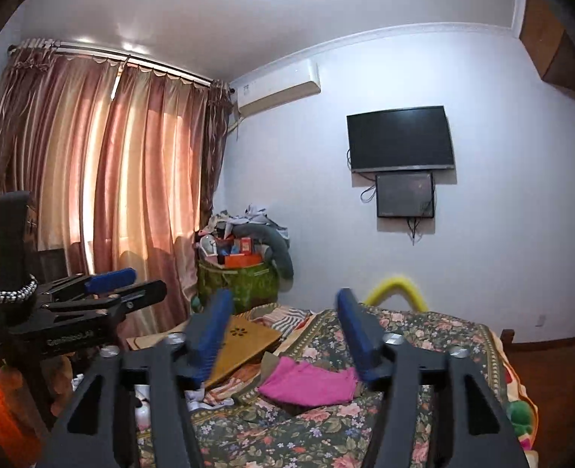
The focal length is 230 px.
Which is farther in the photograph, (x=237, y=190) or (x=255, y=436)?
(x=237, y=190)

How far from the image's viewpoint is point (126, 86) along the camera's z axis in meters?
1.304

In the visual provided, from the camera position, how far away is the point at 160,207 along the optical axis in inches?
65.20

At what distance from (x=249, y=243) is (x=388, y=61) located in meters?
1.841

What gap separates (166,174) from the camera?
5.653 ft

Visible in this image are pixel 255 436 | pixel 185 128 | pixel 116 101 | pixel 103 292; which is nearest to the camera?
pixel 103 292

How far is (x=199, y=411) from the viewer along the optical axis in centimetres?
41.7

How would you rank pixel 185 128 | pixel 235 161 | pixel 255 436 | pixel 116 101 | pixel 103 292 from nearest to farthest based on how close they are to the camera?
pixel 103 292 → pixel 255 436 → pixel 116 101 → pixel 185 128 → pixel 235 161

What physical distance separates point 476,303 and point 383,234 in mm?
871

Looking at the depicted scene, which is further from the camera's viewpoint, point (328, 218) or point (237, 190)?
point (237, 190)

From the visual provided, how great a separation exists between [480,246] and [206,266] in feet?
6.824

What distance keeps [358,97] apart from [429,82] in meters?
0.580

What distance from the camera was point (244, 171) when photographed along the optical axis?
219.5 cm

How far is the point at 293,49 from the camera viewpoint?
162.8 centimetres

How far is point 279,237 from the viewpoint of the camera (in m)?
1.848

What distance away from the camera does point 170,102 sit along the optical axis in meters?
1.730

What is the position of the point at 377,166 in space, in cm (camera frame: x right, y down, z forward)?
(60.7, -45.1, 144.0)

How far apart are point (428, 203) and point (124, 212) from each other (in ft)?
6.820

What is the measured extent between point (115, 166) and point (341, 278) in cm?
193.2

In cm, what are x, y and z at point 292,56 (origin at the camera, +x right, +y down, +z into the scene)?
(6.1, -164.7, 171.3)

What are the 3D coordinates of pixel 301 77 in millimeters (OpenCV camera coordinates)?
(120, -1283, 1599)

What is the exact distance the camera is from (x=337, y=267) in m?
1.736
